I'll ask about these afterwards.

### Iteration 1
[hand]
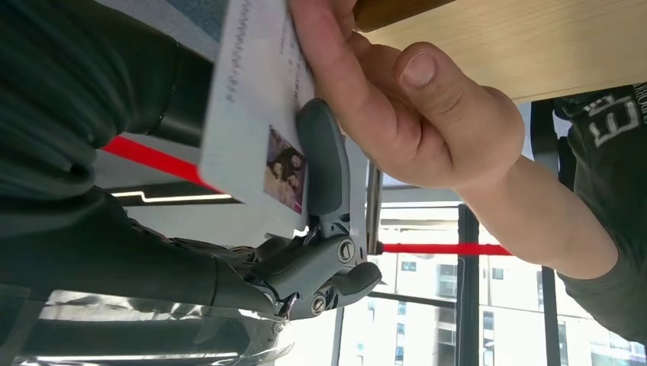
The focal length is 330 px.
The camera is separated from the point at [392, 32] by 40.4 cm.
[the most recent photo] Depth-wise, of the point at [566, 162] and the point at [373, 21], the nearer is the point at [373, 21].
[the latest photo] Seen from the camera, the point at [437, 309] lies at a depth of 329.0 cm.

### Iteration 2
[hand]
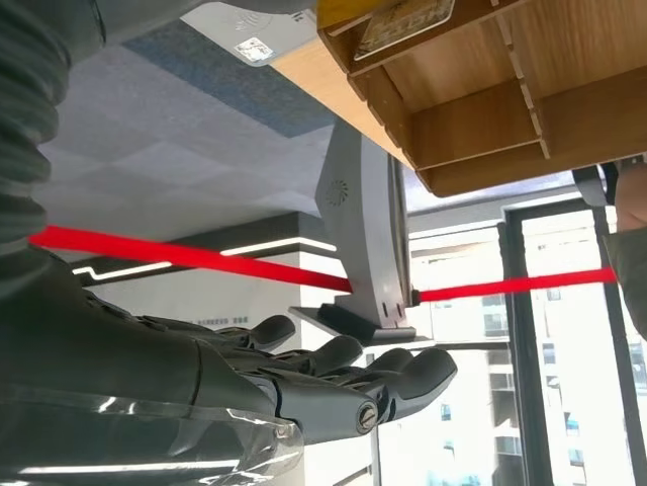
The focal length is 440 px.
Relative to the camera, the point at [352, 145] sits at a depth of 157.1 cm.
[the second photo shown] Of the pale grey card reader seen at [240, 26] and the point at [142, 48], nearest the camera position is the pale grey card reader seen at [240, 26].

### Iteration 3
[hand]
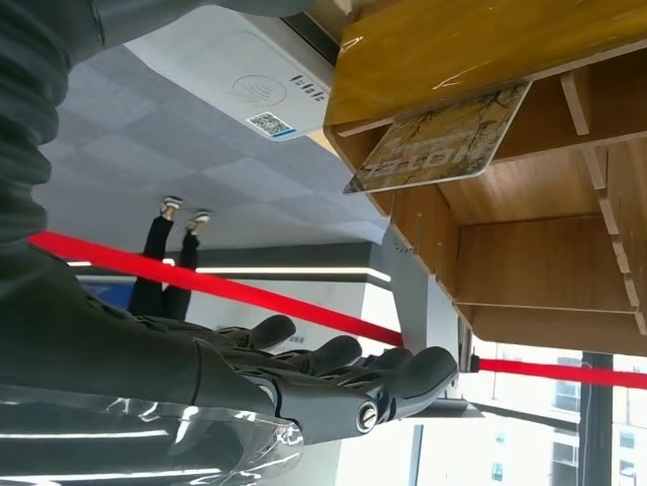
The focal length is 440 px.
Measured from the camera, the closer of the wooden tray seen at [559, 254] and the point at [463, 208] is the wooden tray seen at [559, 254].
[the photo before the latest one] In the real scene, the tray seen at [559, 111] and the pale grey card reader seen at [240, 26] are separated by 24.5 cm, point to point.
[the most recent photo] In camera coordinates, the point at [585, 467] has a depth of 277.3 cm.
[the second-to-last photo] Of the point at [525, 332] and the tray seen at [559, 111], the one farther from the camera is the point at [525, 332].
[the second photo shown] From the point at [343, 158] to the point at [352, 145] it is 5.4 cm.
